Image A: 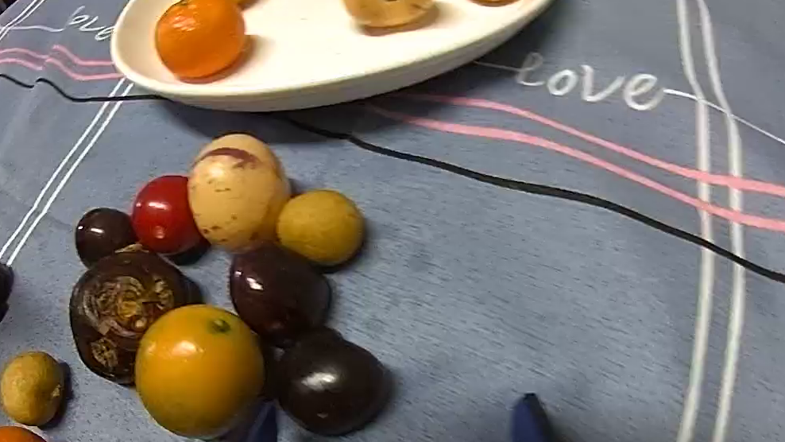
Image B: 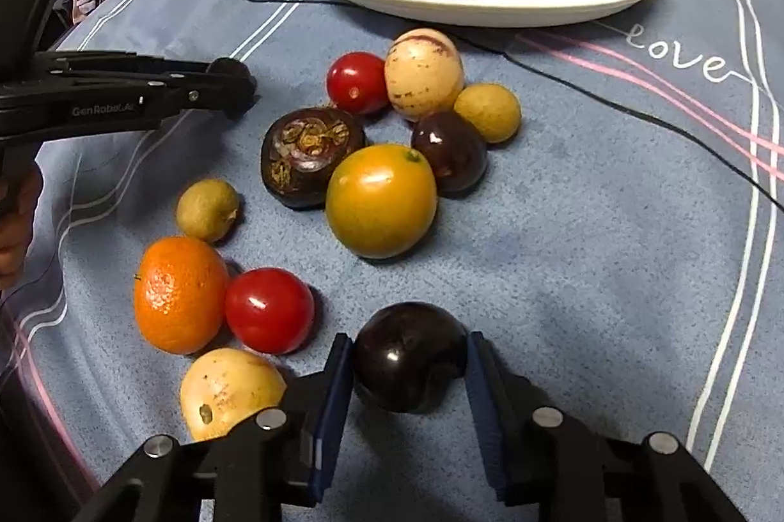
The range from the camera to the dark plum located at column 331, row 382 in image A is 12.5 centimetres.
